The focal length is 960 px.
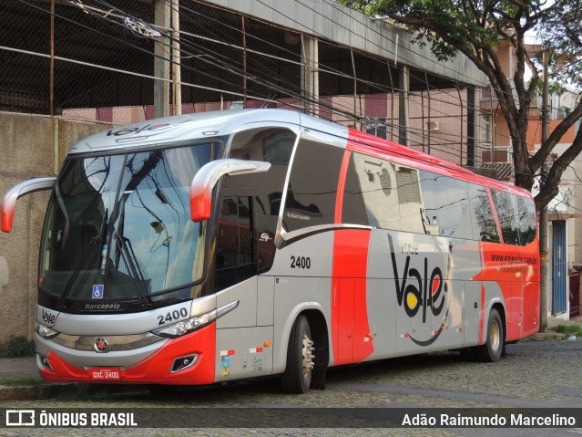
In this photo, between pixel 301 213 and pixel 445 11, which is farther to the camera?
pixel 445 11

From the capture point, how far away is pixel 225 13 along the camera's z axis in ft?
66.8

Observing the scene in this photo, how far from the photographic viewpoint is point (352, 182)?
1298 centimetres

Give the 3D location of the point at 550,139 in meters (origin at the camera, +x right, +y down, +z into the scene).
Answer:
(7.11, -2.17, 26.24)

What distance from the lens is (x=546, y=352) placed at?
66.0 feet

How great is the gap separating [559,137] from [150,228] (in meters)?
18.2

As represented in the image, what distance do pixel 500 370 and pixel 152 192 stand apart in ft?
25.6

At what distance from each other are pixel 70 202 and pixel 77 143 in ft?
3.15

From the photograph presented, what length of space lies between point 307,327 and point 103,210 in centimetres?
293

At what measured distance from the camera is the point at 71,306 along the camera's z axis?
1030 cm

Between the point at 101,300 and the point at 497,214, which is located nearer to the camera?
the point at 101,300

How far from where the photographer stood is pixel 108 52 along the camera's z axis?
963 inches

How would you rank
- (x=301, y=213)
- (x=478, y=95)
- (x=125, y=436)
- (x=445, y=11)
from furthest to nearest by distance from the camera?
(x=478, y=95), (x=445, y=11), (x=301, y=213), (x=125, y=436)

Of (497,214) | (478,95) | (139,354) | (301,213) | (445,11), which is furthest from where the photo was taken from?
(478,95)

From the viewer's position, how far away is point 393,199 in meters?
14.2

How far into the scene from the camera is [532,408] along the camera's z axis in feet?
34.9

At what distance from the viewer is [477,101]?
3180 cm

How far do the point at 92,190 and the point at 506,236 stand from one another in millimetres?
10727

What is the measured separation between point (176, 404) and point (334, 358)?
2.55 m

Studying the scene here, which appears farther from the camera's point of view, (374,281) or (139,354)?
(374,281)

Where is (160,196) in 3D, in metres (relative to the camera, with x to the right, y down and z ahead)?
(-1.41, -0.24, 10.36)

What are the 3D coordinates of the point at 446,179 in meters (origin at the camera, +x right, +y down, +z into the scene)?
(2.68, -0.67, 16.49)

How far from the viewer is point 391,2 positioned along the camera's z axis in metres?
24.7
